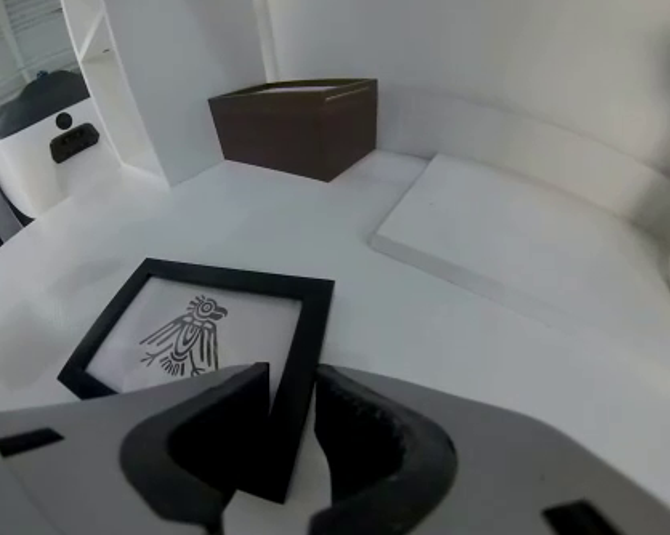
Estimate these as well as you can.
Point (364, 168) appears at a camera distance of 0.28 metres.
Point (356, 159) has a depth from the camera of 0.29 metres.
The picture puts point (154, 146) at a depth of 0.24 metres.
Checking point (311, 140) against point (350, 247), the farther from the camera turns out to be point (311, 140).
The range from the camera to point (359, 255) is 0.18 metres.
